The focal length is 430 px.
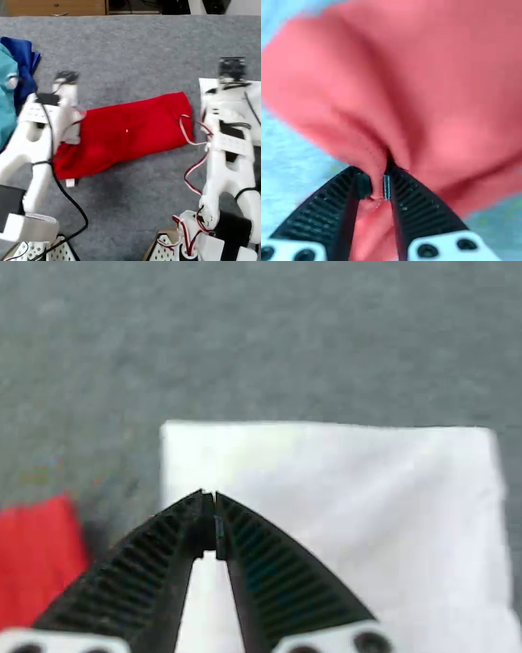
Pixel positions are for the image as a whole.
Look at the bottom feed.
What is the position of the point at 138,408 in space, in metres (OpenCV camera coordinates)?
(-0.067, -0.027, 0.232)

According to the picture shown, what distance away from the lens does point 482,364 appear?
0.963 ft

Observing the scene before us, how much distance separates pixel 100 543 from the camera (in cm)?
19.7

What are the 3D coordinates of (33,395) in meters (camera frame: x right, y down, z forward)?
(-0.120, -0.032, 0.223)

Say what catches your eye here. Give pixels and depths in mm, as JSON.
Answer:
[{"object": "folded white shirt", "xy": [370, 502], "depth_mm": 205}]

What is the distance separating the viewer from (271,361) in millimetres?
262

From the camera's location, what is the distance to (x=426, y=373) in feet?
0.923

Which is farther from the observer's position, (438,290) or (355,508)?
(438,290)

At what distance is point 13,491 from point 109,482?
43mm

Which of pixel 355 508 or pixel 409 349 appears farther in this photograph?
pixel 409 349

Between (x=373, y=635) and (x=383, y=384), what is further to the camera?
(x=383, y=384)

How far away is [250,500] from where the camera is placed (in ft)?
0.637

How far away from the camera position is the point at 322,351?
27.3 centimetres

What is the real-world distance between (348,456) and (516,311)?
0.685 ft

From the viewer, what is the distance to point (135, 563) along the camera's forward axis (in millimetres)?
102

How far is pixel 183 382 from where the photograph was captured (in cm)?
24.4

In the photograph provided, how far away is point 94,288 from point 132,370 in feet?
0.213

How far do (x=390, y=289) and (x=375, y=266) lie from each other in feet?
0.075
